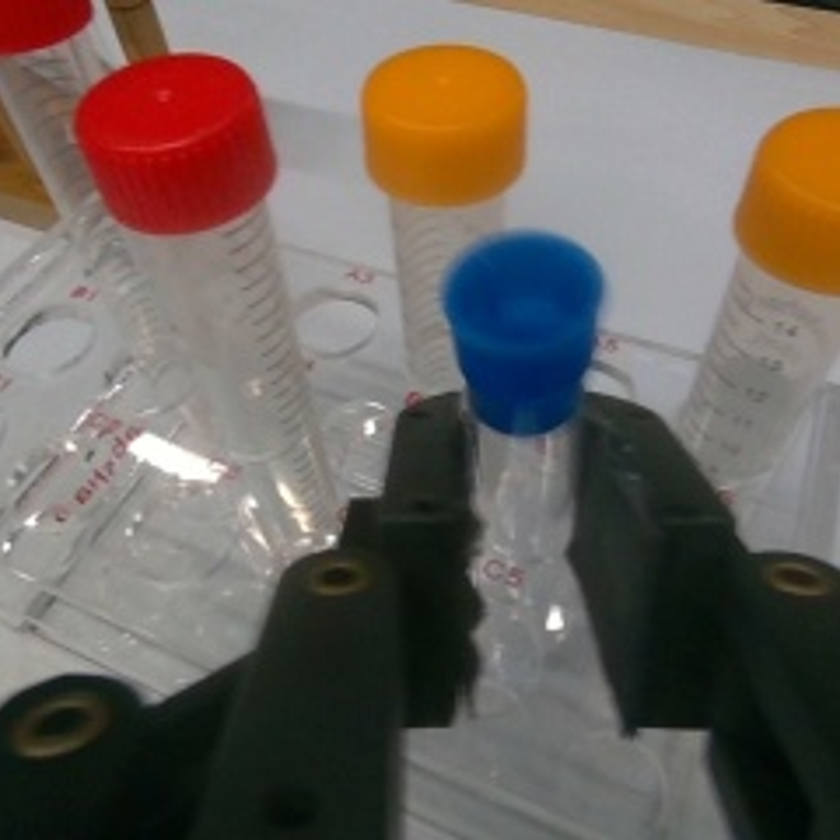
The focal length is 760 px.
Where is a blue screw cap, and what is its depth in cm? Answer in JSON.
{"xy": [523, 295], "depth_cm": 7.2}
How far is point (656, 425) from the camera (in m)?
0.093
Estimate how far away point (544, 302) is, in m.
0.072
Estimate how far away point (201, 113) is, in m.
0.081
